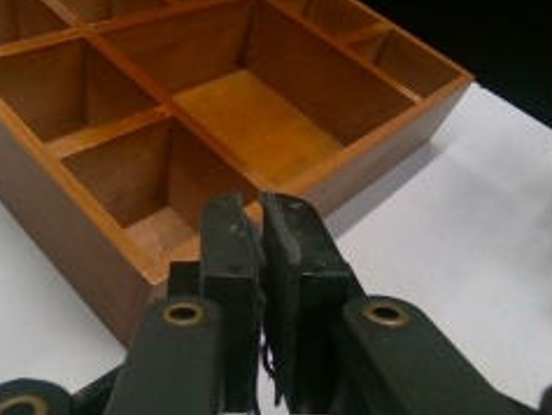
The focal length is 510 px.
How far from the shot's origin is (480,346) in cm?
25.1

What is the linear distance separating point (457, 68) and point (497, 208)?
0.292 feet

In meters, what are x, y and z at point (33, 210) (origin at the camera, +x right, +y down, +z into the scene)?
(-0.097, 0.001, 0.191)

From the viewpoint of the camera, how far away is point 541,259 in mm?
312

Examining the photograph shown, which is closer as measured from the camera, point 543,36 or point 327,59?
point 327,59

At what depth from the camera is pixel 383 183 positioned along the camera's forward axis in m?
0.32

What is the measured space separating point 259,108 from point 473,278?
0.512 feet

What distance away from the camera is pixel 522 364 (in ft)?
0.82

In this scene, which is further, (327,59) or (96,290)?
(327,59)

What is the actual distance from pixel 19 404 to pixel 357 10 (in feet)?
1.12

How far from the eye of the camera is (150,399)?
2.17 inches

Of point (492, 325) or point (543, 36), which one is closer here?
point (492, 325)

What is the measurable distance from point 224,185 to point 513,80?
821mm

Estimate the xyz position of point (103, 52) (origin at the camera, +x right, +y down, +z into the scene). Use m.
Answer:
(-0.079, -0.071, 0.225)

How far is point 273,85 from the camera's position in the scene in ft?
1.10

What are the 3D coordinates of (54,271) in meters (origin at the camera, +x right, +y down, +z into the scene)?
(-0.092, 0.027, 0.199)

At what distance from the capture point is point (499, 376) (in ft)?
0.79

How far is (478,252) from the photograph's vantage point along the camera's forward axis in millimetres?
298

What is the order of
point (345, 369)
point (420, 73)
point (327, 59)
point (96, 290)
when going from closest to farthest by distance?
point (345, 369) < point (96, 290) < point (327, 59) < point (420, 73)

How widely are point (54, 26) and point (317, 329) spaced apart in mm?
225

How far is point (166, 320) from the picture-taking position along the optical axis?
7.0cm

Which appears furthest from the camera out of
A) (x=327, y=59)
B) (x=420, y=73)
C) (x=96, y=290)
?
(x=420, y=73)

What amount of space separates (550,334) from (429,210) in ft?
0.29
